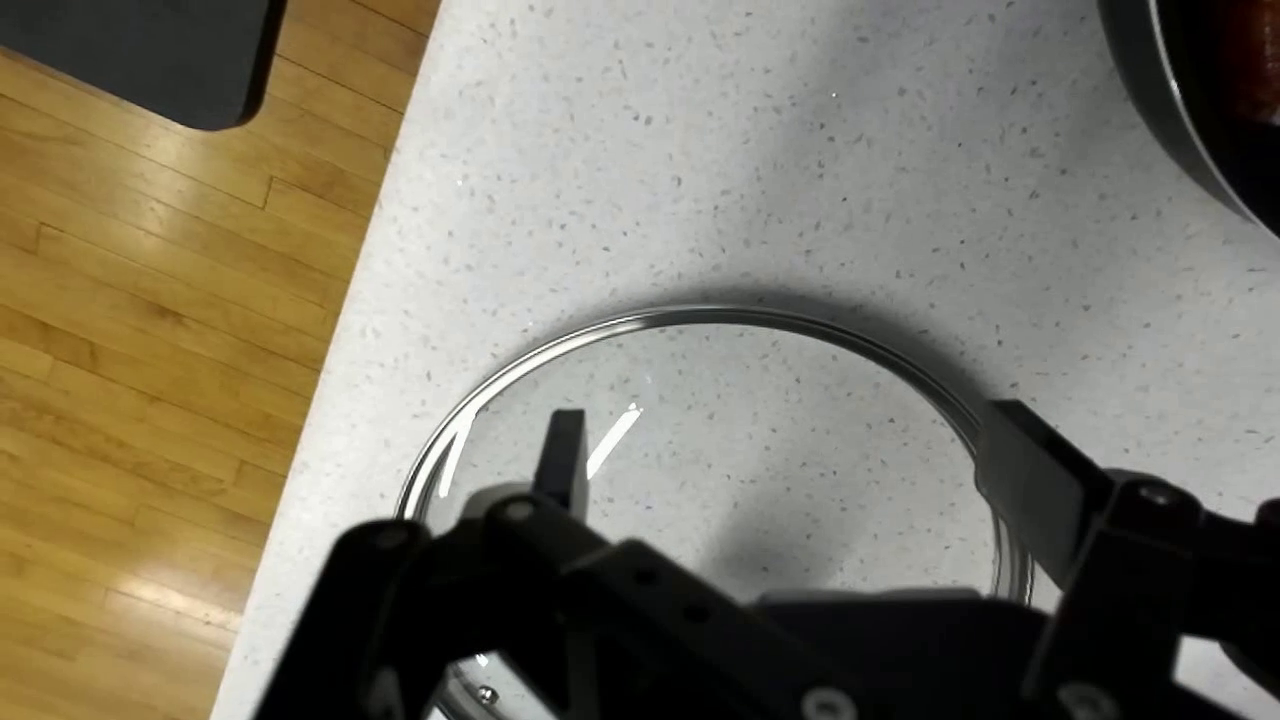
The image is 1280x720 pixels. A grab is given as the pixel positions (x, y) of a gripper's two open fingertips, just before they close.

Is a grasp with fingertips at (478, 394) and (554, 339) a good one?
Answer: No

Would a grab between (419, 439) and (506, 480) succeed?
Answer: No

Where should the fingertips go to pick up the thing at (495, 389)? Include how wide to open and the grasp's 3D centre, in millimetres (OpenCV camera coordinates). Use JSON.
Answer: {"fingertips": [[502, 336], [538, 391]], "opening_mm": 27, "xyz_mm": [-50, 5, 289]}

